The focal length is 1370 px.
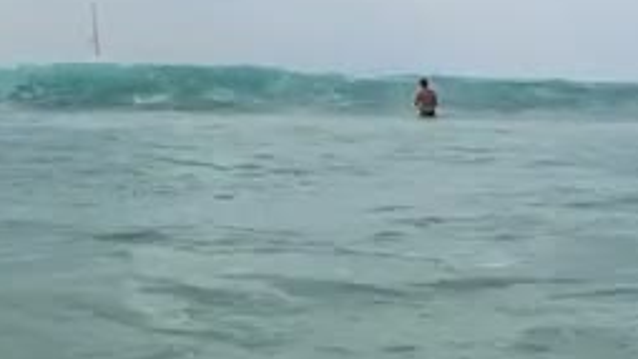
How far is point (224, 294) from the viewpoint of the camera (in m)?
5.95

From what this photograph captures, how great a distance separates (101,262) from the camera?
6975mm

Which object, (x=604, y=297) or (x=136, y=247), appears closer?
(x=604, y=297)

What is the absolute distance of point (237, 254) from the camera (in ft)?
23.8

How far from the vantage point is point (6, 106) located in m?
40.5

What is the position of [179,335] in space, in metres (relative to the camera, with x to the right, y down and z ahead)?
(-0.51, 0.57, 5.05)

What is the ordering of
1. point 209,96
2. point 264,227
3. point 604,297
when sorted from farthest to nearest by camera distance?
point 209,96 → point 264,227 → point 604,297

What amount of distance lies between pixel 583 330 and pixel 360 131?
19.9m

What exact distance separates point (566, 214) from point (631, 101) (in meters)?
36.6

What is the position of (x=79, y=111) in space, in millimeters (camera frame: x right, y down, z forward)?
(-6399, -1813, 36903)

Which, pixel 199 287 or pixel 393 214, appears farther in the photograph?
pixel 393 214

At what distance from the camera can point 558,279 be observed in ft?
21.2

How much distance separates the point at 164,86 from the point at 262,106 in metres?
5.75

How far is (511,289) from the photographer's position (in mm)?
6153

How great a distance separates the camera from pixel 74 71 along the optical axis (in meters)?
47.4

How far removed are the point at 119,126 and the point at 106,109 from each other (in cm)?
1256

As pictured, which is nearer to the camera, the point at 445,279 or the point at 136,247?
the point at 445,279

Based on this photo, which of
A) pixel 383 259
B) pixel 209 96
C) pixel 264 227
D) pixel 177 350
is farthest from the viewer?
pixel 209 96

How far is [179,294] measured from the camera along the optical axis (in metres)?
5.96

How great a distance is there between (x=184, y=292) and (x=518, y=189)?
632 cm

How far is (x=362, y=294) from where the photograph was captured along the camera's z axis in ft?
19.6

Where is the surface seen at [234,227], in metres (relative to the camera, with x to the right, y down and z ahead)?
(-0.52, 0.30, 8.55)

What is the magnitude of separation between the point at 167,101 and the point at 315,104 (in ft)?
15.2
